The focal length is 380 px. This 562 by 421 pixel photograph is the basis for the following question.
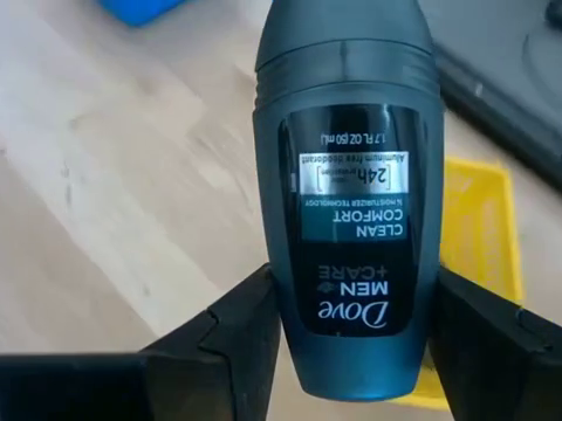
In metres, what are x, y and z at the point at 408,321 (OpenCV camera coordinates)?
(0.029, 0.025, 0.084)

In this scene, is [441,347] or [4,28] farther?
[4,28]

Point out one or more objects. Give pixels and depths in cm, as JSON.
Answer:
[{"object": "dark-grey oblong Dove deodorant", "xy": [347, 176], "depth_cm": 7.8}]

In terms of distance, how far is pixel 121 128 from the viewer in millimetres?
309

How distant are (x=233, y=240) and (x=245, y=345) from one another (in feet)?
0.685

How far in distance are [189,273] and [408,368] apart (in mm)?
197

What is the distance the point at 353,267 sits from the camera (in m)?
0.080

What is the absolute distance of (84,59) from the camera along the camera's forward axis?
33.8 cm

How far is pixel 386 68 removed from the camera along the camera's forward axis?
0.077m

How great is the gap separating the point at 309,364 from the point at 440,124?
64mm

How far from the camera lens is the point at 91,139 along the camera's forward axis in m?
0.302

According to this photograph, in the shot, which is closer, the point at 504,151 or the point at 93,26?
the point at 504,151

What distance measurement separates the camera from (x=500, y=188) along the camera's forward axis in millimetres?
245

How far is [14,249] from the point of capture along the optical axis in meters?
0.261

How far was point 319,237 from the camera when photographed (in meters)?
0.081

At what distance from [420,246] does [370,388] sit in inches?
1.40

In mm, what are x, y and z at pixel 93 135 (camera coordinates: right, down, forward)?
(-144, -58, 305)

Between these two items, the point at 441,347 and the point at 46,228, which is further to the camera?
the point at 46,228
